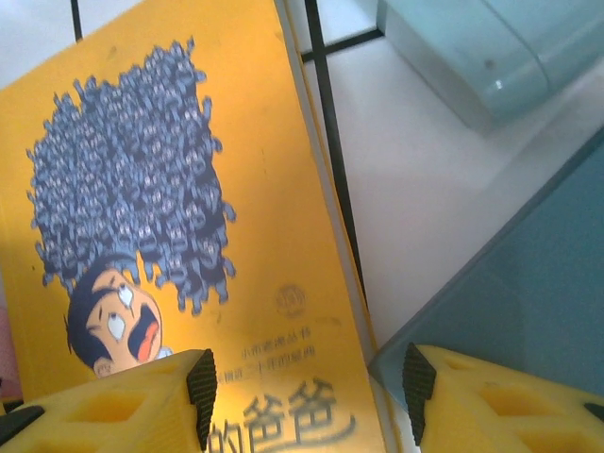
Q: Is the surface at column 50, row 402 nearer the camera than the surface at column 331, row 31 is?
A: Yes
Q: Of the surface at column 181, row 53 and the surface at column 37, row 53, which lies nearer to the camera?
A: The surface at column 181, row 53
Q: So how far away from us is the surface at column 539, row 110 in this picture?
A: ~9.7 cm
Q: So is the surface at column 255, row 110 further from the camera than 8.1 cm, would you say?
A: Yes
